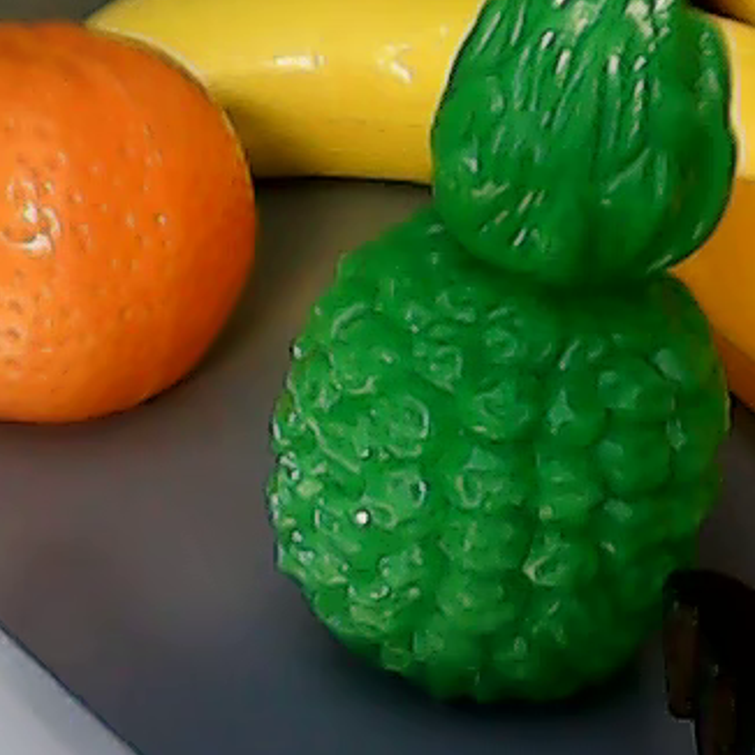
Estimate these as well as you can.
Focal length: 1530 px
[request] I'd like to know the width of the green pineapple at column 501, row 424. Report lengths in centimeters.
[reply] 3.3 centimeters.
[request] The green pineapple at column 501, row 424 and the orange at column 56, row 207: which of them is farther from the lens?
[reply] The orange.
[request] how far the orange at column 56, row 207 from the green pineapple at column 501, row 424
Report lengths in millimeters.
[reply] 72 millimeters.
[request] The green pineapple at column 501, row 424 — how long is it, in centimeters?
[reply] 6.2 centimeters.
